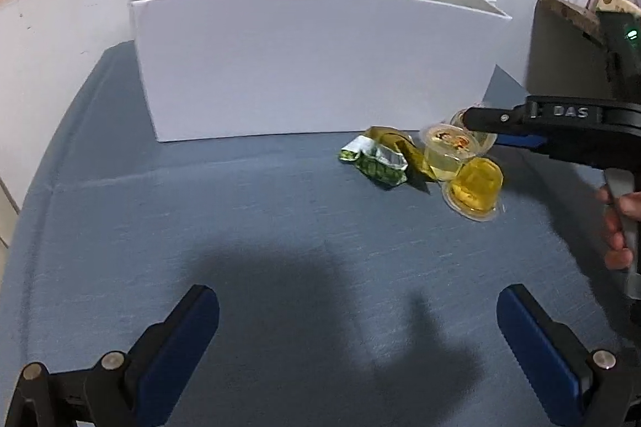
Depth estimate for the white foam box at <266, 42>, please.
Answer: 20.6cm.
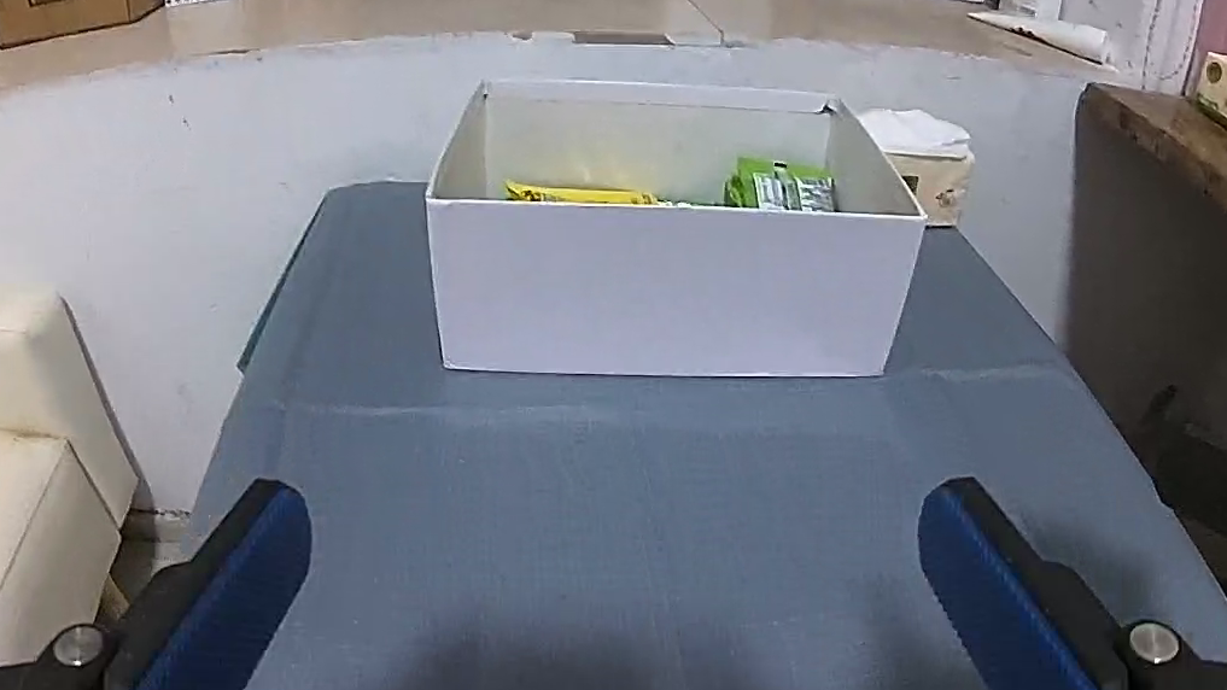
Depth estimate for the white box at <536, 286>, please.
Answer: 42.0cm.
